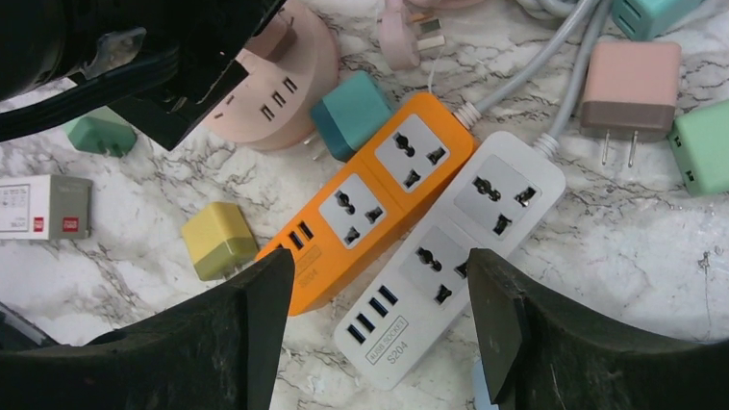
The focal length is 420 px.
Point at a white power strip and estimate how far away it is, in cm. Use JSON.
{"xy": [503, 192], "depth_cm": 21.7}
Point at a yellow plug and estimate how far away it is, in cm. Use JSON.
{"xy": [217, 236], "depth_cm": 28.8}
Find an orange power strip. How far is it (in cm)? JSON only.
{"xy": [378, 195], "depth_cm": 24.3}
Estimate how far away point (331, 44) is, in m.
0.28
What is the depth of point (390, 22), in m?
0.24
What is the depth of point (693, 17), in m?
0.22
